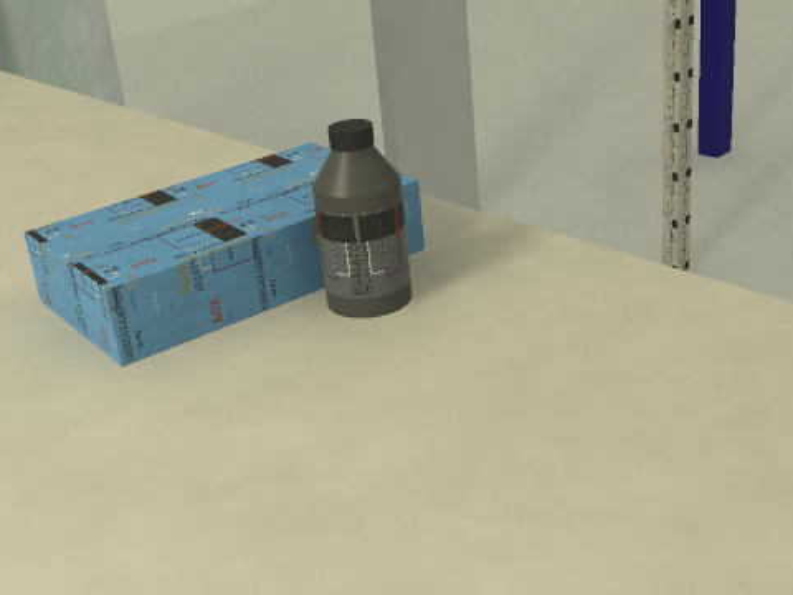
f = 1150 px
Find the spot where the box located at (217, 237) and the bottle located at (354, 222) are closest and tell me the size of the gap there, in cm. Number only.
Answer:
0.9
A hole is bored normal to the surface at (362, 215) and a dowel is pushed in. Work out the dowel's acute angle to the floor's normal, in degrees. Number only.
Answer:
90
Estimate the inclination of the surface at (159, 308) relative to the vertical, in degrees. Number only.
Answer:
0
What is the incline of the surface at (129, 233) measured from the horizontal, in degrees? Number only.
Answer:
0
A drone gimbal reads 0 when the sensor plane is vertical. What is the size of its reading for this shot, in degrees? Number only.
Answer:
25
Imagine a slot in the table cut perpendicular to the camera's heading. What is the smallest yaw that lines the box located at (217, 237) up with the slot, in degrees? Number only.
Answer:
37
